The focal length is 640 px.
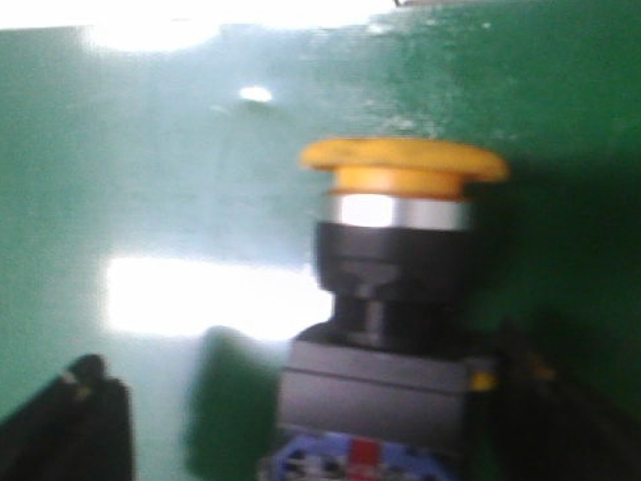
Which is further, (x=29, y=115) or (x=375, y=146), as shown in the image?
(x=29, y=115)

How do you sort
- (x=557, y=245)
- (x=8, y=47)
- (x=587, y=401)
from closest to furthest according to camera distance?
(x=587, y=401) → (x=557, y=245) → (x=8, y=47)

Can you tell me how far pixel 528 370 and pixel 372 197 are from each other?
3.9cm

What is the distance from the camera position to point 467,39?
14.1cm

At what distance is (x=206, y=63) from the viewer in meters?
0.15

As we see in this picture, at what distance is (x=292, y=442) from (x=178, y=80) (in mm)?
87

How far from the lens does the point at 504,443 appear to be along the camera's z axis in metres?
0.08

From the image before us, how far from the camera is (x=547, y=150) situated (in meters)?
0.14

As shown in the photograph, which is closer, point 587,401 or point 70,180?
point 587,401

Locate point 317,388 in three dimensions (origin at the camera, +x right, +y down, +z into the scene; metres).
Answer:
(0.000, 0.024, 0.104)

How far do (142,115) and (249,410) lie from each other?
7.2 centimetres

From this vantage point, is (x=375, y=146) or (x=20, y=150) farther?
(x=20, y=150)

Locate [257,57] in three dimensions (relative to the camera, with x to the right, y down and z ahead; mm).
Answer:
(-14, -42, 147)

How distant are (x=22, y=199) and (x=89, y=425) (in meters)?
0.07

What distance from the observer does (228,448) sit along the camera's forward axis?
14.5cm

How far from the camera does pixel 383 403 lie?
10.2 centimetres

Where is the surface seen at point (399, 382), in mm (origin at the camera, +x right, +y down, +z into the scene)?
(12, 22, 102)

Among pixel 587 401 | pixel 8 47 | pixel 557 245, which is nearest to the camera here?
pixel 587 401

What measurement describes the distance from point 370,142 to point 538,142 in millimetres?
45

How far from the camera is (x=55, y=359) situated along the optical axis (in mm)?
152

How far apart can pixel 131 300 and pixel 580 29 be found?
0.12 meters

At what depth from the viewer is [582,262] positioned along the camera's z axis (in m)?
0.14

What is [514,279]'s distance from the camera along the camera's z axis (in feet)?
0.45
